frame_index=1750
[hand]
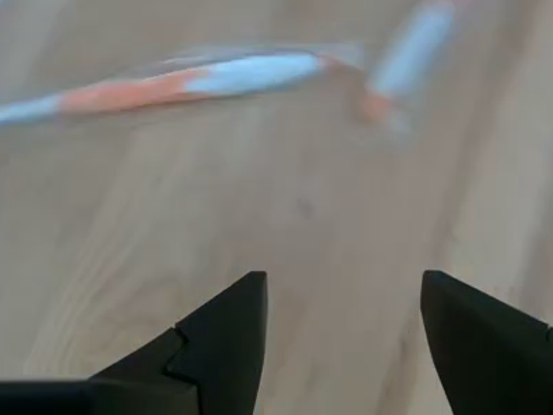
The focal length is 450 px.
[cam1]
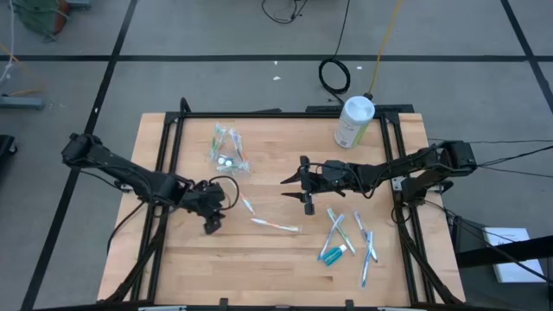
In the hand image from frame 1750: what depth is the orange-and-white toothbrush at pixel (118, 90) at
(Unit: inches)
about 7.2 inches
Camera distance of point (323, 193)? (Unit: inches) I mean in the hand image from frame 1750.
about 7.5 inches
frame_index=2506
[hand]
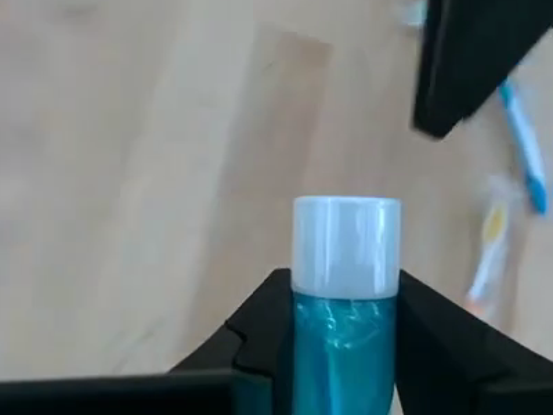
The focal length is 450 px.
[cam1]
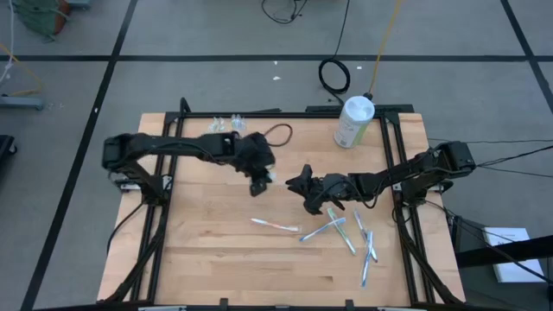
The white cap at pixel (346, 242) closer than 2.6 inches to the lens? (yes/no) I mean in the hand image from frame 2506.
no
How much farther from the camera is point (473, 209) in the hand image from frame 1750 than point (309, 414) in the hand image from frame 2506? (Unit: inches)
4.5 inches
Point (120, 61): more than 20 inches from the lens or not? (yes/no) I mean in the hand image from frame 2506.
no
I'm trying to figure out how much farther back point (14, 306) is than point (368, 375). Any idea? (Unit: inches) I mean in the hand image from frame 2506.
about 4.9 inches
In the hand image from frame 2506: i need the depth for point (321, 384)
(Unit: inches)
about 3.4 inches
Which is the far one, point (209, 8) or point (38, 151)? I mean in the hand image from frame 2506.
point (209, 8)
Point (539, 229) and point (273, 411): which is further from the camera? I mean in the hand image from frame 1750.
point (539, 229)
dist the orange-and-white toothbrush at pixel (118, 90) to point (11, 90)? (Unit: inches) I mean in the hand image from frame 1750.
about 1.5 inches
